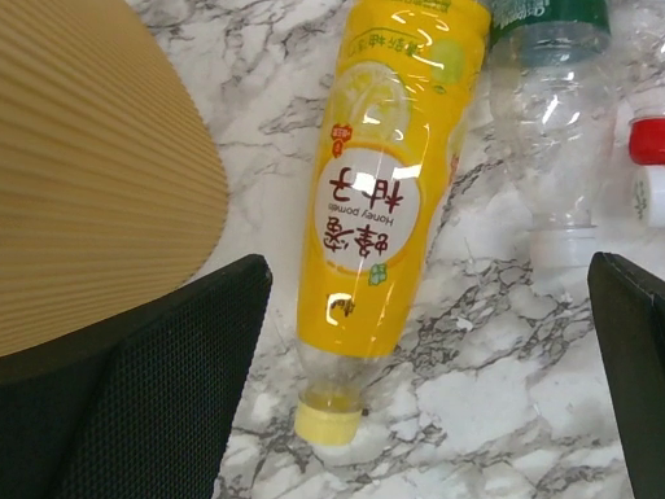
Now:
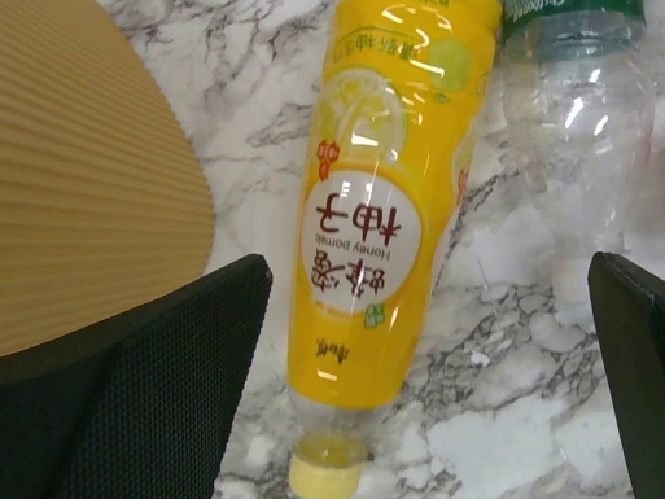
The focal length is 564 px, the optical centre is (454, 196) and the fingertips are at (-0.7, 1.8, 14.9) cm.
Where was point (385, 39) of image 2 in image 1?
[394, 38]
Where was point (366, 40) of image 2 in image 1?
[377, 39]
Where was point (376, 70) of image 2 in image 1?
[385, 64]
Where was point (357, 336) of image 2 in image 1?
[362, 291]
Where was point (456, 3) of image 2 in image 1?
[454, 10]
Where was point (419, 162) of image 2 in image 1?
[420, 143]
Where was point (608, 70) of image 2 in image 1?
[580, 75]
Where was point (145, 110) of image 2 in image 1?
[172, 97]
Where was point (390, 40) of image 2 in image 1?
[398, 40]
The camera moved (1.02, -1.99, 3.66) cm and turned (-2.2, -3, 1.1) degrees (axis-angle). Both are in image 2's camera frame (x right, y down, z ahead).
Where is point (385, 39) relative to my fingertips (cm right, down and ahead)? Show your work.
In image 1: (394, 38)
Lens distortion: small
Corrected for the turn = (394, 38) rotated by (2.2, 3, -1.1) degrees = (420, 16)
Disparity in x = 420 - 385 = 35 px
Pixels from centre = 420 - 454 = -34 px
Depth = (focal length * move right - pixels from centre * move ahead) / disparity = (564 * 1.02 - (-34) * 3.66) / 35 = (575.28 - (-124.44)) / 35 = 699.72 / 35 = 20.0 cm
Right of the camera = (x - centre x) * depth / focal length = (385 - 454) * 20.0 / 564 = -2.4 cm
Down from the camera = (y - centre y) * depth / focal length = (39 - 196) * 20.0 / 564 = -5.6 cm
Offset = (right, down, depth) - fingertips = (-2.4, -5.6, 20.0) - (-0.7, 1.8, 14.9) = (-1.7, -7.4, 5.1) cm
Between the fingers? no
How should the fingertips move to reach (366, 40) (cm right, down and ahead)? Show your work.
In image 1: (377, 39)
Lens distortion: small
Corrected for the turn = (377, 39) rotated by (2.2, 3, -1.1) degrees = (403, 18)
Disparity in x = 403 - 366 = 37 px
Pixels from centre = 403 - 454 = -51 px
Depth = (focal length * move right - pixels from centre * move ahead) / disparity = (564 * 1.02 - (-51) * 3.66) / 37 = (575.28 - (-186.66)) / 37 = 761.94 / 37 = 20.6 cm
Right of the camera = (x - centre x) * depth / focal length = (366 - 454) * 20.6 / 564 = -3.2 cm
Down from the camera = (y - centre y) * depth / focal length = (40 - 196) * 20.6 / 564 = -5.7 cm
Offset = (right, down, depth) - fingertips = (-3.2, -5.7, 20.6) - (-0.7, 1.8, 14.9) = (-2.5, -7.5, 5.7) cm
Between the fingers? no
